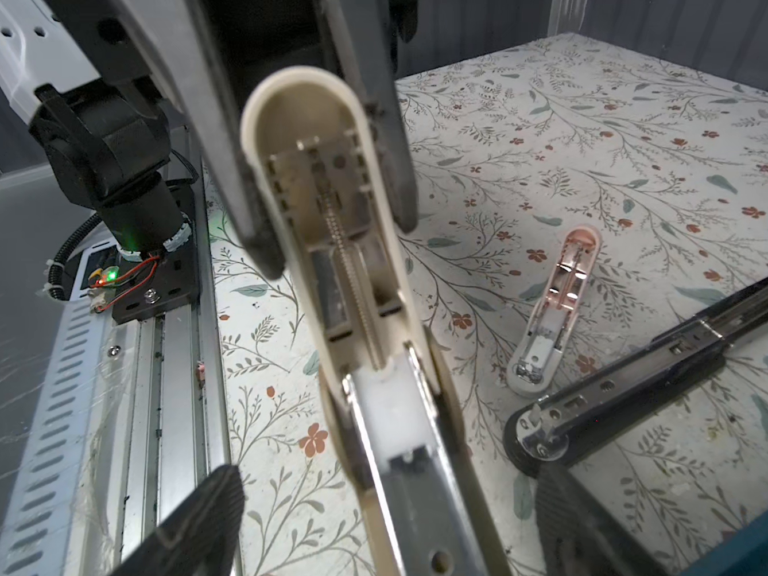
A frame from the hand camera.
### In 'from the camera, the long black stapler at (695, 348) is on the ___ of the small pink stapler at (554, 312)', which option is incorrect, left or right? Return JSON.
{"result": "left"}

### Spin the picture a full turn in its own plane. Which side of the small pink stapler at (554, 312) is the cream stapler at (330, 264) on then, left or right? Return JSON.
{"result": "left"}

### To shift a zoomed-in viewing window from the cream stapler at (330, 264) over to the long black stapler at (695, 348), would the window move right or left? Return JSON.
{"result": "right"}

